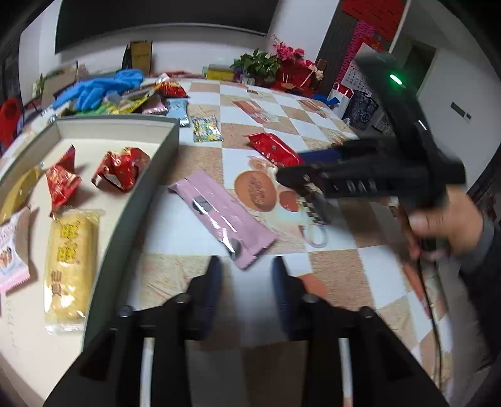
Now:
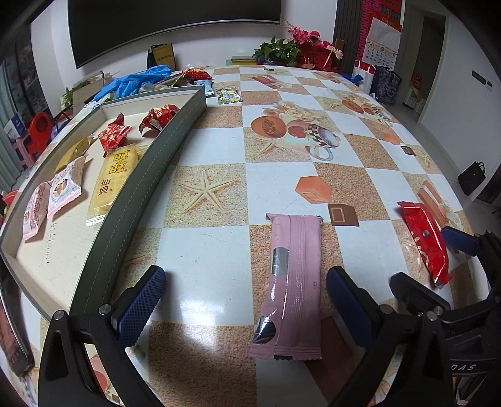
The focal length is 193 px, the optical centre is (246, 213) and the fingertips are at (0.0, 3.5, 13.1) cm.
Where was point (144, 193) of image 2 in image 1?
[108, 304]
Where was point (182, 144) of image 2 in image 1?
[147, 213]
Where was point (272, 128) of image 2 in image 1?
[261, 194]
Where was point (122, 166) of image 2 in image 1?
[73, 252]
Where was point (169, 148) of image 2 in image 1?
[133, 224]
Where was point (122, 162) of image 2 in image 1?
[72, 244]
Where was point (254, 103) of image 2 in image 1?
[237, 146]
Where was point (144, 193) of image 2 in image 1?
[108, 303]
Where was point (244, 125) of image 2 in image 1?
[225, 185]
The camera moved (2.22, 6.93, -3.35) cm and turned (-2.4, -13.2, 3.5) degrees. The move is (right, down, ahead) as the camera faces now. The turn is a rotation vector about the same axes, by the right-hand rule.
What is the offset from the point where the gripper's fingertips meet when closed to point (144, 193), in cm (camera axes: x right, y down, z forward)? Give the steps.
In image 1: (108, 304)
Lens distortion: too large to triangulate
Depth ≈ 13.2 cm
Right of the camera ≈ -7.7 cm
Down from the camera ≈ -1.5 cm
From the fingertips = (right, down, depth) - fingertips = (-7.7, -1.5, 13.2) - (0.0, 3.5, 13.1) = (-7.7, -5.0, 0.1) cm
Is that point where the fingertips would close? no
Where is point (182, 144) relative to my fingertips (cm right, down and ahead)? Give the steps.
In image 1: (147, 213)
Lens distortion: too large to triangulate
Depth ≈ 18.5 cm
Right of the camera ≈ -6.7 cm
Down from the camera ≈ -7.2 cm
From the fingertips = (right, down, depth) - fingertips = (-6.7, -7.2, 18.5) - (0.0, 3.5, 13.1) = (-6.7, -10.7, 5.4) cm
Is that point where the fingertips would close? no
